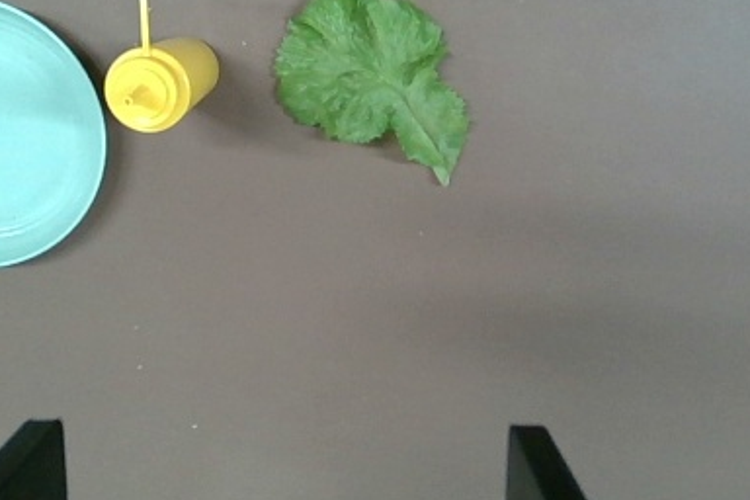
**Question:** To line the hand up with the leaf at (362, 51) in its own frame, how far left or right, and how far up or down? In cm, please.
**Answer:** 2.8 to the right and 9.7 up

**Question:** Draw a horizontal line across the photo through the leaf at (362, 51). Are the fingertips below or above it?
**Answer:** below

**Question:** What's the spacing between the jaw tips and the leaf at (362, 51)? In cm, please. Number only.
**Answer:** 39.2

